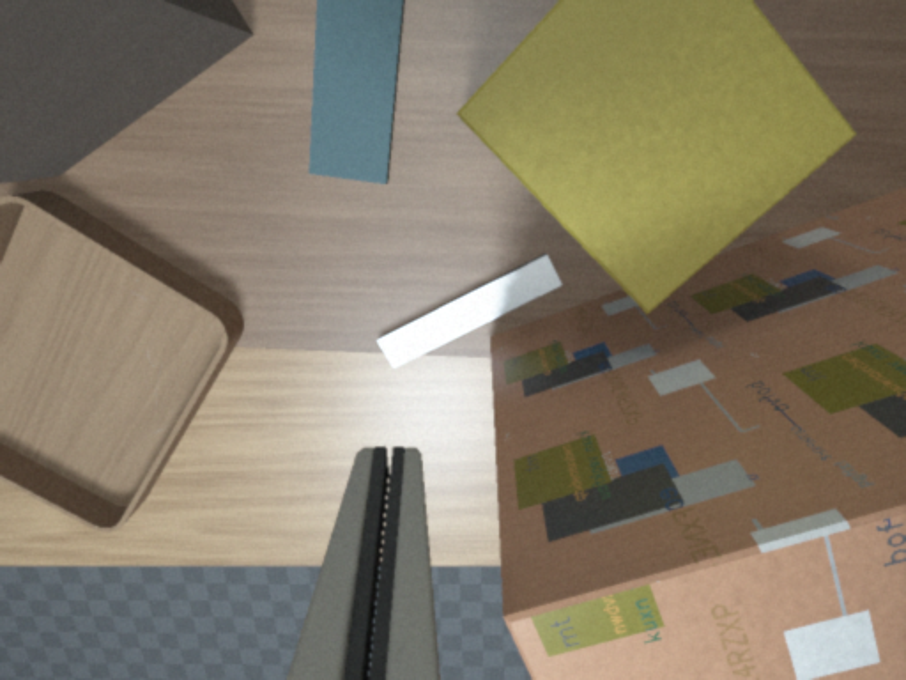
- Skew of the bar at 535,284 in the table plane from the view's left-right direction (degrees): 28
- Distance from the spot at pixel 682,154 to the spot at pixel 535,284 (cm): 8.2
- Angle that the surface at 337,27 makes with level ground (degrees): 0
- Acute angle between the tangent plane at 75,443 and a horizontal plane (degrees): 0
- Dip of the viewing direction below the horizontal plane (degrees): 70
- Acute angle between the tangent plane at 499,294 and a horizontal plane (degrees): 0
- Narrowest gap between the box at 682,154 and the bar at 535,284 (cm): 1.2
